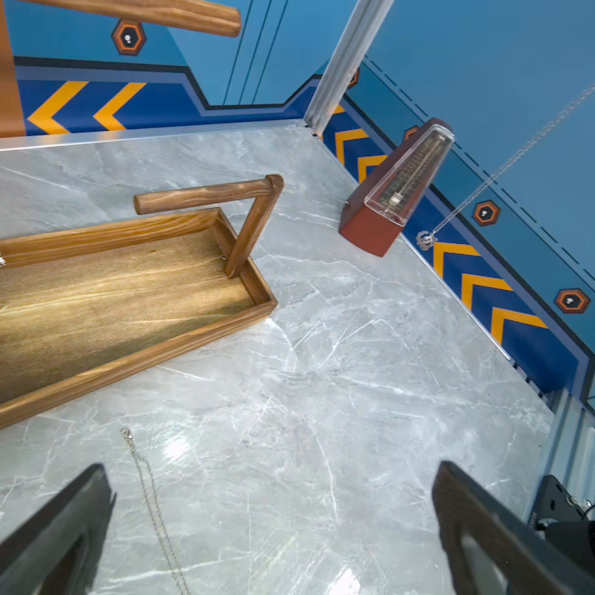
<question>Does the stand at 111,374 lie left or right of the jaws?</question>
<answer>left</answer>
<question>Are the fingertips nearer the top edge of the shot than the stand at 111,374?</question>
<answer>no</answer>
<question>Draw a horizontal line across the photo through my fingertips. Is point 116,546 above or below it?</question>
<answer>below</answer>
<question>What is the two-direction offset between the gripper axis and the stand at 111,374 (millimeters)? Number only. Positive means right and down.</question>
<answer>(-143, 107)</answer>
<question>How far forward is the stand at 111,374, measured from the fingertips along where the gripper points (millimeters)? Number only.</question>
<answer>171</answer>
